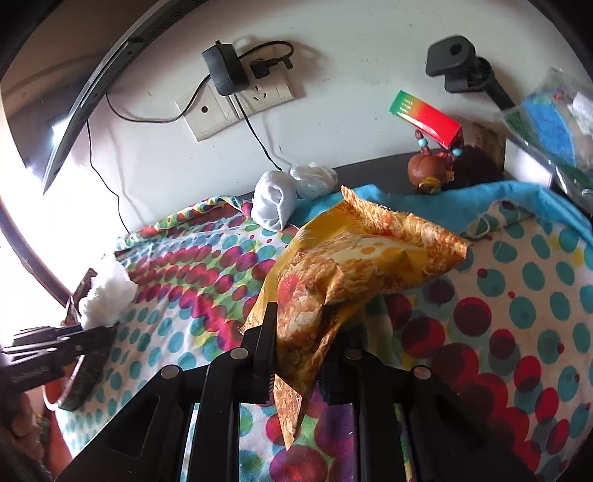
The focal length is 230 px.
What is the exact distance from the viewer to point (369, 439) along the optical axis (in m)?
0.040

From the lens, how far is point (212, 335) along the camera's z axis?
0.185 meters

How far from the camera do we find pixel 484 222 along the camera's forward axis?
0.128m

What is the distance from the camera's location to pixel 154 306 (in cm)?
25.2

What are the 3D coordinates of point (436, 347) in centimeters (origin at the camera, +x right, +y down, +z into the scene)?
(8.5, 5.7, 11.0)

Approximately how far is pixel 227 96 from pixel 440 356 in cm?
37.3

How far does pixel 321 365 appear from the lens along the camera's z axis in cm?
7.5

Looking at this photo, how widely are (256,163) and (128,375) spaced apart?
354mm

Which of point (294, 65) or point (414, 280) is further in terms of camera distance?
point (294, 65)

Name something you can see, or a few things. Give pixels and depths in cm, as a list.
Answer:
- yellow snack bag (356, 271): 8.0 cm

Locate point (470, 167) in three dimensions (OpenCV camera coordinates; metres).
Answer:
(0.221, -0.107, 0.210)

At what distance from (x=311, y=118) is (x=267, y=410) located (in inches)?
13.19

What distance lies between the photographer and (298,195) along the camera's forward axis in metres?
0.236

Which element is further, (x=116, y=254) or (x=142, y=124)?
(x=116, y=254)

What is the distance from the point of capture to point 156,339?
0.206 m

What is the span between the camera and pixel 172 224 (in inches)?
13.91

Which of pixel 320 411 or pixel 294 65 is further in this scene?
pixel 294 65

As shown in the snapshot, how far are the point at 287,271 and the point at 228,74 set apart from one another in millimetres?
248
